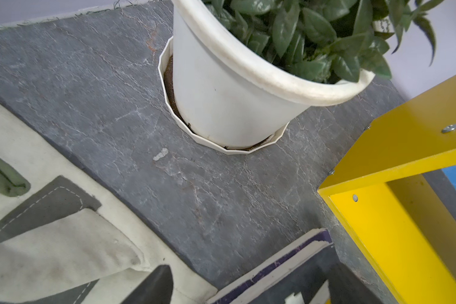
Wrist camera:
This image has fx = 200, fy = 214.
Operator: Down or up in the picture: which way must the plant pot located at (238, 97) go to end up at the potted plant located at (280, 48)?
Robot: Up
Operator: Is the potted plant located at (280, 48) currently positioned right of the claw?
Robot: Yes
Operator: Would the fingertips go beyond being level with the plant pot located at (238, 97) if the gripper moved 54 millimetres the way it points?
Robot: No
